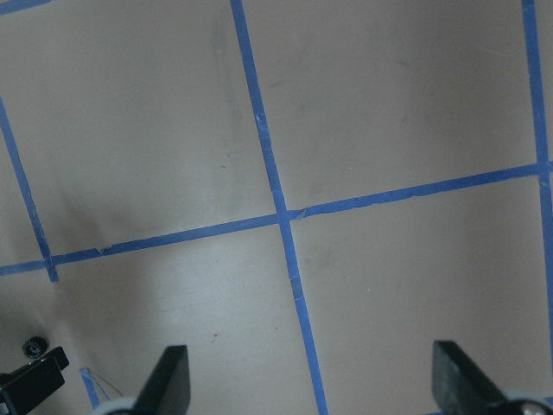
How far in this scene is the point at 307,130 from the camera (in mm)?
366

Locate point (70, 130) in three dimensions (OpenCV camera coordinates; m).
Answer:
(-0.198, -0.074, 0.382)

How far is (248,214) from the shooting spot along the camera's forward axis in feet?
1.270

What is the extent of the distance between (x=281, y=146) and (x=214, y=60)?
0.097 m

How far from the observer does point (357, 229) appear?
0.383 m

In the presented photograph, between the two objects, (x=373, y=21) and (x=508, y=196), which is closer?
(x=373, y=21)

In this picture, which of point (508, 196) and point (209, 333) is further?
point (209, 333)

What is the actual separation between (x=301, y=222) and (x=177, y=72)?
0.179m

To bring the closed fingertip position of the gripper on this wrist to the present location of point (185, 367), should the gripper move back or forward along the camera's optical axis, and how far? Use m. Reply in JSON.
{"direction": "back", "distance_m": 0.020}

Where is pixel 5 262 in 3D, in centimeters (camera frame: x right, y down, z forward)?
(-28.4, 5.7, 41.6)

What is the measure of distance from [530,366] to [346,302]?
0.195 m

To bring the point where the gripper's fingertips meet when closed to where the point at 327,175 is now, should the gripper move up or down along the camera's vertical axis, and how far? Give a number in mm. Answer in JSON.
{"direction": "up", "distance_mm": 88}

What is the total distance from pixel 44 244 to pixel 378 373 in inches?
14.42

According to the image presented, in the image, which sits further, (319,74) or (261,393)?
(261,393)

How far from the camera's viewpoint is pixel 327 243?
38.8 centimetres

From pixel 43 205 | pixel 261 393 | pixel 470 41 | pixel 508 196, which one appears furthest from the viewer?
pixel 261 393

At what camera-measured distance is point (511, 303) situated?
1.271 ft

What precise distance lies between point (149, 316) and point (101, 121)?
0.200 m

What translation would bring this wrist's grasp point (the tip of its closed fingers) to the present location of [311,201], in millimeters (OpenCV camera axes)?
(20, -63, 220)

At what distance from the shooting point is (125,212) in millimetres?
395

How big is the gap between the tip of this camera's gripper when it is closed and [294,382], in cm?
29.1

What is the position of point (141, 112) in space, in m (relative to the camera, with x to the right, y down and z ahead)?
(-0.127, -0.088, 0.374)

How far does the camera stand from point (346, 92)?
0.357m

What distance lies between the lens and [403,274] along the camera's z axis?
0.389 meters

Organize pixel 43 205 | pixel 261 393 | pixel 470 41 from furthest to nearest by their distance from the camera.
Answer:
pixel 261 393, pixel 43 205, pixel 470 41

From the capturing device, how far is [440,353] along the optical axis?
0.138 meters

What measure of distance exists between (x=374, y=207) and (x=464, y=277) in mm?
111
